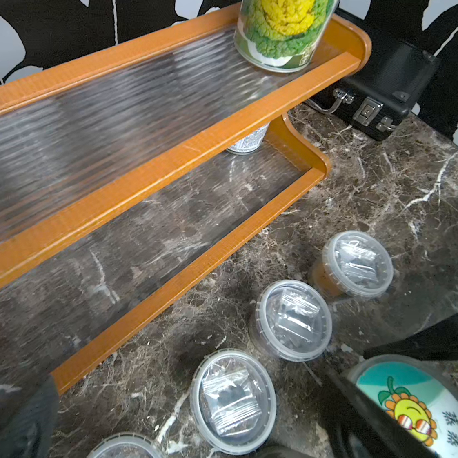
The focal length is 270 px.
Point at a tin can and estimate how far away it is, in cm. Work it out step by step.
Location: (282, 24)
Endpoints: (234, 34), (322, 34)
Apparent size = 322 − 234 = 88 px
Actual size ≈ 8.0 cm
Distance = focal length × actual size / apparent size = 270 × 8.0 / 88 = 24.5 cm
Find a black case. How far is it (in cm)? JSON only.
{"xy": [385, 89], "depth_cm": 44.1}
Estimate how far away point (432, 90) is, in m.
0.547
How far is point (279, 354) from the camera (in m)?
0.245
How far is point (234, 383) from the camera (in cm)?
22.9
